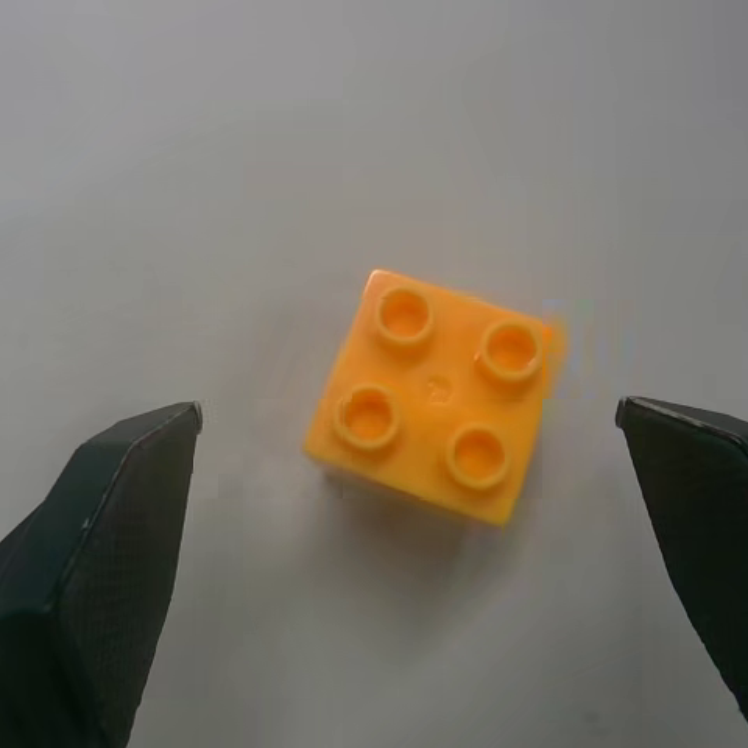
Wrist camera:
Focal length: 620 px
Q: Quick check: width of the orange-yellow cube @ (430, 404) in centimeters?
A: 3.3
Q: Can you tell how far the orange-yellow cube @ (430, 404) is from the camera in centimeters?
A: 9.8
